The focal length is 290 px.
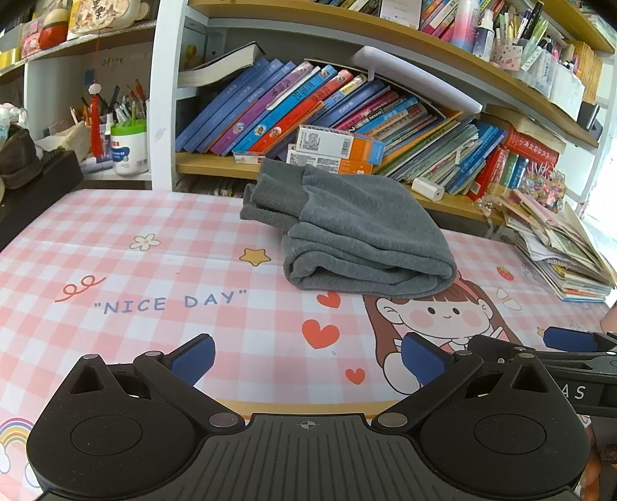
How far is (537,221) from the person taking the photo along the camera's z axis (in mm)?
417

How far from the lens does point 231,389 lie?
0.191 m

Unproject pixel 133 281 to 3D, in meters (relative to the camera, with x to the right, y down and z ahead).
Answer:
(-0.179, 0.016, 0.255)

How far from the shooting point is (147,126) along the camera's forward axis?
41.9 cm

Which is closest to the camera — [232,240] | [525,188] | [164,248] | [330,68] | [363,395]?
[363,395]

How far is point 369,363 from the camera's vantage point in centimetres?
23.1

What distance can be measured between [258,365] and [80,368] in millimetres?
157

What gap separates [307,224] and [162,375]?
211 mm

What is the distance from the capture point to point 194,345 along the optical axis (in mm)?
114

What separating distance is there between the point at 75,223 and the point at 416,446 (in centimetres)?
45.9

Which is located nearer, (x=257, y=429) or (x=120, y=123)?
(x=257, y=429)

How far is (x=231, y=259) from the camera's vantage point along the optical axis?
0.313 m

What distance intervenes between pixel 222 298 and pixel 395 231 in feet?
0.651

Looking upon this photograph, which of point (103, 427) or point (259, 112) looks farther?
point (259, 112)

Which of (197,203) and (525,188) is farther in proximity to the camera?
(525,188)

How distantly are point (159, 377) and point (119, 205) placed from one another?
0.407 m

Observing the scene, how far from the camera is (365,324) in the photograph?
26.9 cm

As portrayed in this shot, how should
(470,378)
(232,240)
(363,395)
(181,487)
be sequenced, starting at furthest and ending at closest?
(232,240) → (363,395) → (470,378) → (181,487)

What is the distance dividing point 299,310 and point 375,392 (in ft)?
0.345

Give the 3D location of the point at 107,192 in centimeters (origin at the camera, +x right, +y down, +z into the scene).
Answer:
(-34.8, -12.8, 39.8)

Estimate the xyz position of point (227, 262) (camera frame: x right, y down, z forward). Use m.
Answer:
(-0.089, -0.004, 0.307)

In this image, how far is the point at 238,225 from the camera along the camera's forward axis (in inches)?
14.74

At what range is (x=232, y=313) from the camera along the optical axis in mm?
251
